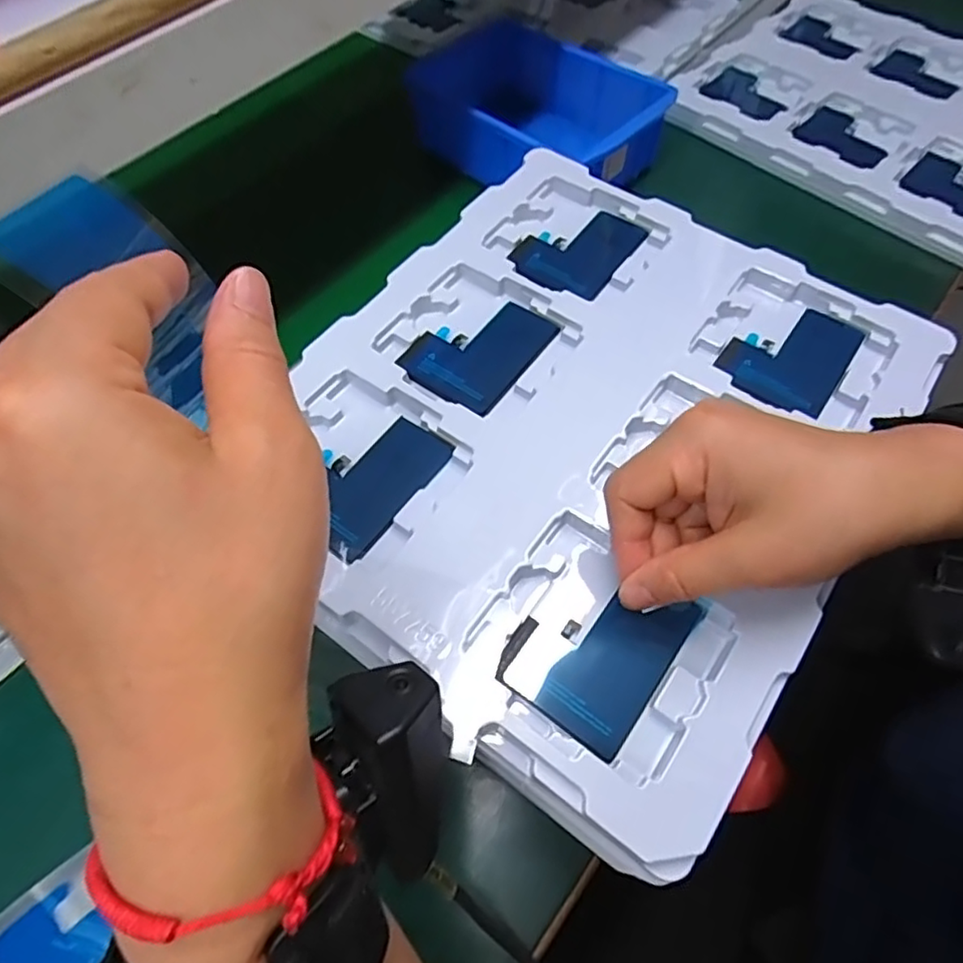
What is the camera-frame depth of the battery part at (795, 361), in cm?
34.3
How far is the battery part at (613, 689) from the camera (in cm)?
26.3
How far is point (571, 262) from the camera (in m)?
0.38
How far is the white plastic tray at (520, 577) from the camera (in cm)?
32.0
